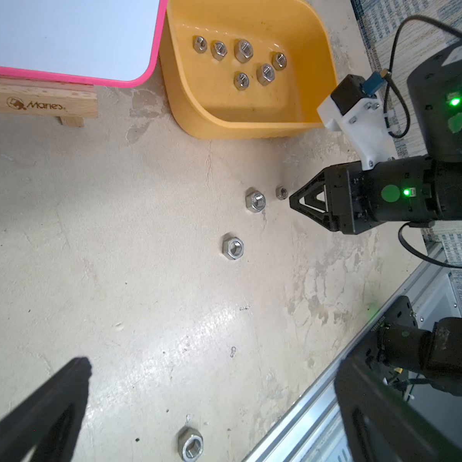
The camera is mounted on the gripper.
Assuming the hex nut at (x=233, y=246) stays put, should the wooden stand at (x=47, y=93) be carried down or up in the picture to reach it?
Down
Is moving the gripper left a move toward the larger nut at (x=189, y=440)?
Yes
Would carrying the wooden stand at (x=47, y=93) to the hex nut at (x=233, y=246) move it farther from the camera or closer to the camera?
Farther
Would the wooden stand at (x=47, y=93) have to shift to the right or to the left to be centred horizontally in the shot?
Right
one word, left or right: which side of the wooden stand at (x=47, y=93) is the hex nut at (x=233, y=246) on in the picture?
Right
With the larger nut at (x=189, y=440) as the fixed target, is the hex nut at (x=233, y=246) moved down or up in the image?
Down
Quick check: if the gripper pushes 17 centimetres straight ahead, do the fingertips stop short of the larger nut at (x=189, y=440)?
No
